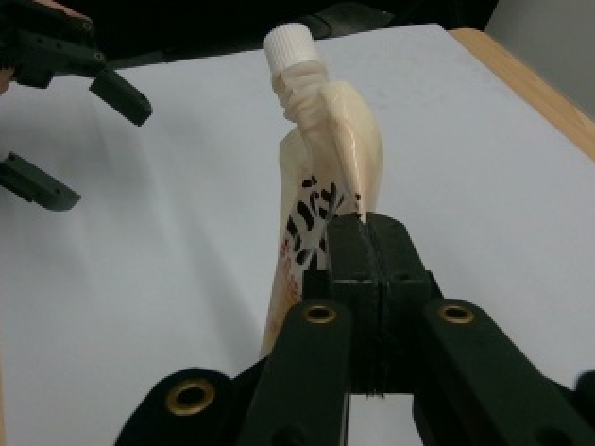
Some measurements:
- How far is the spouted pouch located at column 329, row 174 from where the picture was taken?
- Roughly 11.2 cm from the viewpoint.
- What depth does the camera see the point at column 531, row 59 at?
- Looks like 141.7 cm.
- How much further from the lens than the point at column 541, row 418 is the point at column 403, row 102?
- Approximately 36.6 cm.
- How far is the point at column 442, row 310 from the spouted pouch located at column 329, row 174?
- Looks like 5.4 cm.
- I'd like the distance from the camera to the point at column 357, row 267.
- About 7.9 cm.
- depth from camera for the point at column 67, row 19
- 27.4 cm.
